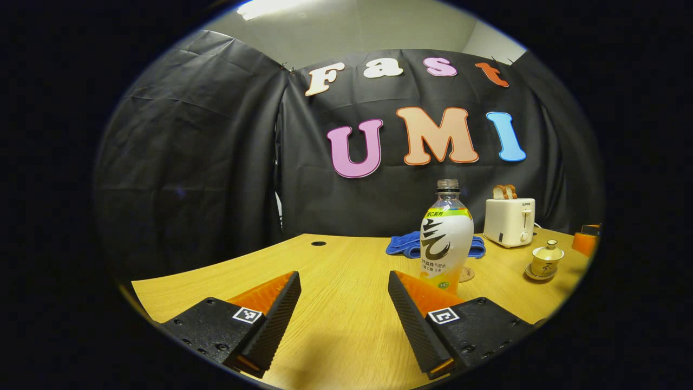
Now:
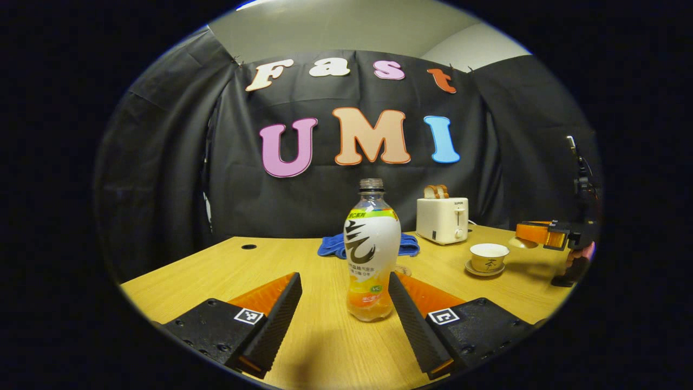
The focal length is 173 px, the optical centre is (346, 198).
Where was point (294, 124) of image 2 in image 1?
[360, 126]
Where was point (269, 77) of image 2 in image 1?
[325, 81]
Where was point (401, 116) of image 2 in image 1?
[464, 113]
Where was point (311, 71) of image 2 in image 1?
[365, 73]
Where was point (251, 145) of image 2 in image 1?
[320, 148]
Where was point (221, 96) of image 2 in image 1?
[282, 102]
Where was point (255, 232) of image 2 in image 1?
[326, 230]
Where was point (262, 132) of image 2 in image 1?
[329, 135]
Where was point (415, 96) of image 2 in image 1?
[473, 92]
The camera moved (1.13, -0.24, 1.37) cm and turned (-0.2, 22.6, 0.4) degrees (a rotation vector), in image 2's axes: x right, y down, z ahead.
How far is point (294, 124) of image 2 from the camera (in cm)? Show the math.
In image 1: (360, 126)
Lens distortion: too large to triangulate
Estimated depth ~ 74.0 cm
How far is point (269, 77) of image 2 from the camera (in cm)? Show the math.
In image 1: (325, 81)
Lens distortion: too large to triangulate
Estimated depth ~ 73.7 cm
